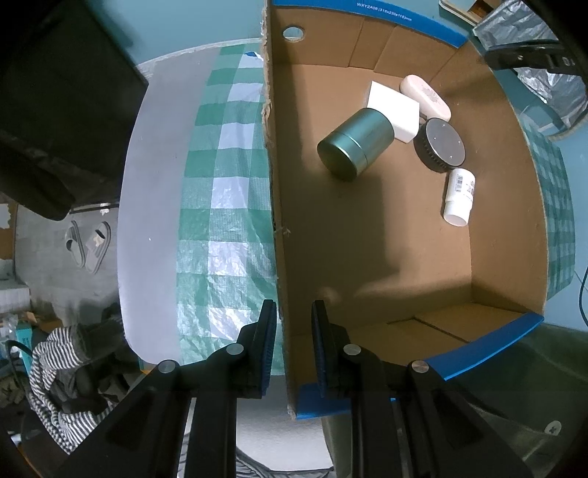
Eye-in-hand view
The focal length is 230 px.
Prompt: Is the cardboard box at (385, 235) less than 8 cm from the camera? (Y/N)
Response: N.

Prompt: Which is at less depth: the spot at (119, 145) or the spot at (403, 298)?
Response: The spot at (403, 298).

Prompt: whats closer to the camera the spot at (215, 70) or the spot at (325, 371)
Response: The spot at (325, 371).

